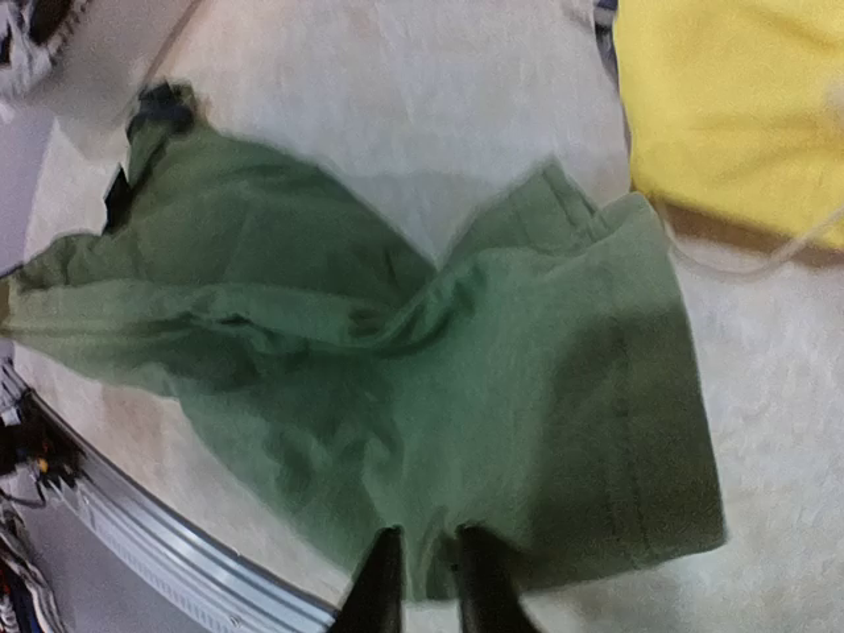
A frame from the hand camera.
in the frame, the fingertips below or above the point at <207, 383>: below
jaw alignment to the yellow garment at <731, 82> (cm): right 15.4 and up 12.2
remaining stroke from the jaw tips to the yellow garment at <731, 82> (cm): 13.8
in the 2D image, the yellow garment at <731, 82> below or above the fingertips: above
